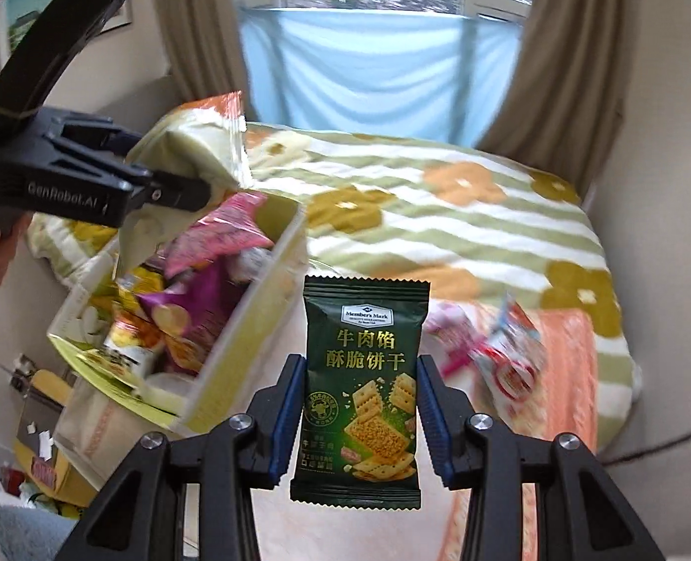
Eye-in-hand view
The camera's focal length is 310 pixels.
What is the depth value of point (570,96) in inches? Tell me briefly.
From the viewpoint of this photo, point (570,96) is 31.2in away.

Compute the depth of point (113,292) in camera coordinates. (Unit: inches) Tell me briefly.
The camera depth at point (113,292) is 13.0in.

I'd like the distance from the camera to point (411,535). (Unit: inches) Tell me briefly.
The picture puts point (411,535) at a depth of 8.9in.

Quick one: point (200,390) nearer the lens than point (450,202)? (yes/no)
yes

